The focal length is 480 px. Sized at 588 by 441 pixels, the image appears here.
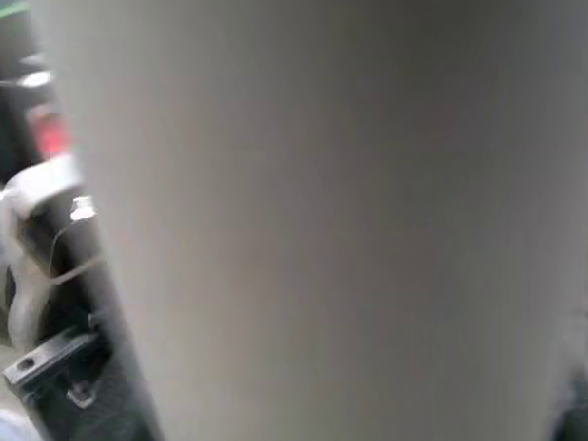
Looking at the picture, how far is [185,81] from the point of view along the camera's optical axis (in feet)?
0.147

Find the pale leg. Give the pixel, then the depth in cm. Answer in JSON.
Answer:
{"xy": [304, 198], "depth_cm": 4.9}

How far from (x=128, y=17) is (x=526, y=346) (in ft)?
0.183

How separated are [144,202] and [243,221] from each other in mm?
11

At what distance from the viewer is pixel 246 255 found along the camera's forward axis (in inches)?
2.05

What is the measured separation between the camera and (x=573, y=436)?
64 millimetres

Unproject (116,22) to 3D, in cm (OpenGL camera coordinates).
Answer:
(-1.6, 1.8, -4.3)

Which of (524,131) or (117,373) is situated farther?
(117,373)

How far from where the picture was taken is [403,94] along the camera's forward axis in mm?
45

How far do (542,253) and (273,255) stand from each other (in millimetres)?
29

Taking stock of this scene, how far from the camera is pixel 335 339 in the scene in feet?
0.182

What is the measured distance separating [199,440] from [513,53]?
0.197 ft

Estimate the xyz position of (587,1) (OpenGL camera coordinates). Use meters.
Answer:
(0.027, 0.020, -0.044)

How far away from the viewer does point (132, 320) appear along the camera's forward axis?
6.2 cm

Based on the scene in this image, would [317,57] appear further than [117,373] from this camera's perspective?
No

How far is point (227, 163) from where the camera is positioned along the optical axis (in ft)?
0.158

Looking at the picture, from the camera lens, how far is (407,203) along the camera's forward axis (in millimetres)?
49
